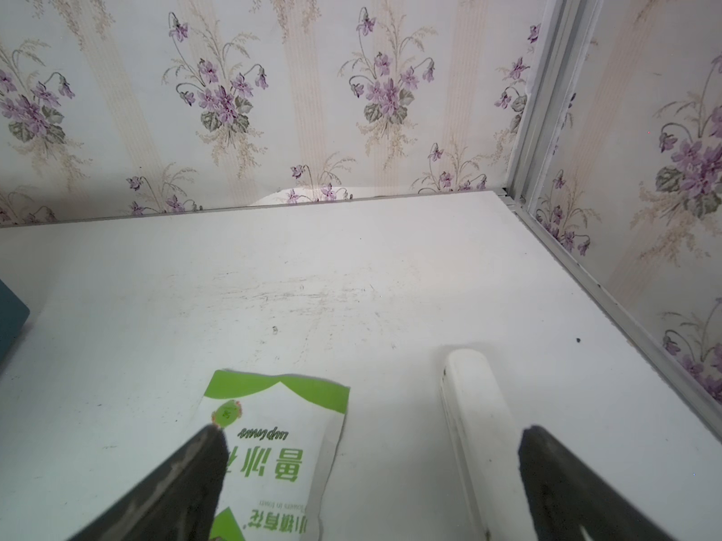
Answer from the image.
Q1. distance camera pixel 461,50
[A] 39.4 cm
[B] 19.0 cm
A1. [A] 39.4 cm

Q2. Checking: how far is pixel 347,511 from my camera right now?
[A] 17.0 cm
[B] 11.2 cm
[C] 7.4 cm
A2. [A] 17.0 cm

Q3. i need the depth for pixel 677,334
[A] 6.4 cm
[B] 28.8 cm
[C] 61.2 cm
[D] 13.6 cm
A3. [B] 28.8 cm

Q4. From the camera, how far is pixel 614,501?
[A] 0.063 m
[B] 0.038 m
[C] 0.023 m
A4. [A] 0.063 m

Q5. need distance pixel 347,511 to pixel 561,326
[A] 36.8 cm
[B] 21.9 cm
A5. [B] 21.9 cm

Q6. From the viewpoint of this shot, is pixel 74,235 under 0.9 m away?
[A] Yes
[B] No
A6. [A] Yes

